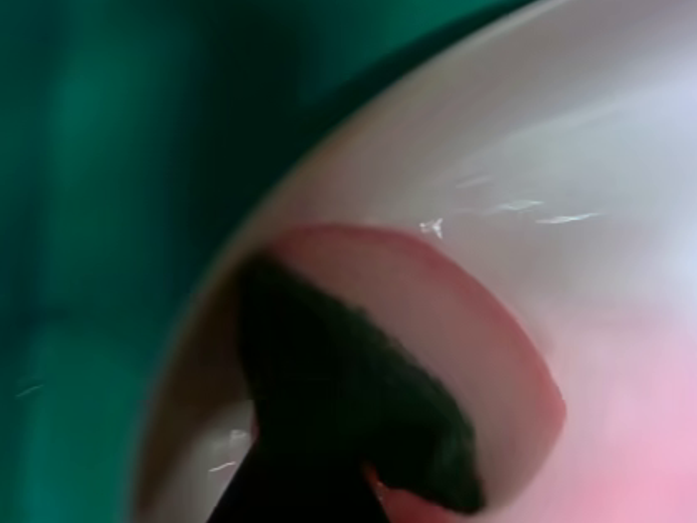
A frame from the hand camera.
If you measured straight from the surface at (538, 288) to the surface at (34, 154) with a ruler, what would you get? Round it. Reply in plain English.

The Euclidean distance from the surface at (538, 288) to the surface at (34, 154) measures 9 centimeters.

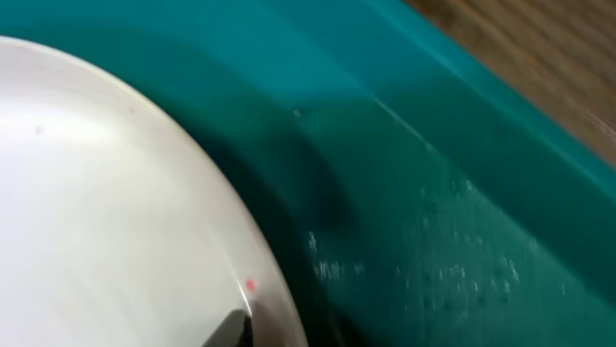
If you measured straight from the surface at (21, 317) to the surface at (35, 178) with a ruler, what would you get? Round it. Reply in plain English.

The Euclidean distance from the surface at (21, 317) to the surface at (35, 178) measures 4 centimeters.

